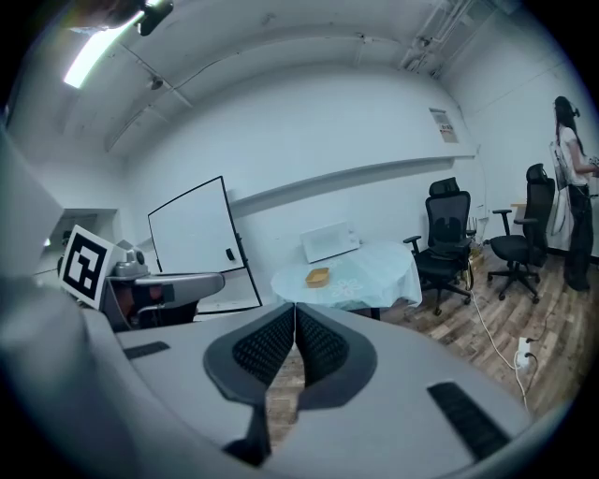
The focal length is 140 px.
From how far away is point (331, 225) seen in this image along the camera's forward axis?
1091mm

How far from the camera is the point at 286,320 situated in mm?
90

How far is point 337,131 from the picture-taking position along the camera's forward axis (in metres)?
1.230

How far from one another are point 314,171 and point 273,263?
1050 mm

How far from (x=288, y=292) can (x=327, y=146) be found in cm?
134.9

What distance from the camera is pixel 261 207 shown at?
1486 mm

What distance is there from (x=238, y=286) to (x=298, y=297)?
1.213 meters

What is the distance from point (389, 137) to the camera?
1200 mm

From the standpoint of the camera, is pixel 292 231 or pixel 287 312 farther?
pixel 292 231

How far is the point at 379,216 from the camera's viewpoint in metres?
1.438

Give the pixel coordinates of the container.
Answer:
(316, 276)

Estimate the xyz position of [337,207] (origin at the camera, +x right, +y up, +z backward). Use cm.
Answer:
(40.5, 31.1, -145.4)

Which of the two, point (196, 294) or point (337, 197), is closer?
point (196, 294)

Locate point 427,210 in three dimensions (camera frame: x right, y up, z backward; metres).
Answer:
(1.430, 0.296, -1.246)

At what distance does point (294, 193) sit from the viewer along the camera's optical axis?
1.459 meters

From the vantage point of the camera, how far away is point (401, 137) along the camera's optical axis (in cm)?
119.0

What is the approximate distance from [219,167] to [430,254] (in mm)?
2393
